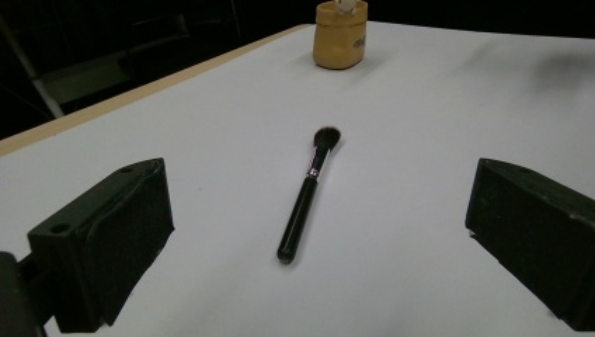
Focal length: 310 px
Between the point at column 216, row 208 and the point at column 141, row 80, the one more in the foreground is the point at column 216, row 208.
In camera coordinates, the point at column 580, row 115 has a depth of 12.2 inches.
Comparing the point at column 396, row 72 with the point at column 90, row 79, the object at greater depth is the point at column 90, row 79.
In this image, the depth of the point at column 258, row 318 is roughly 6.6 inches.
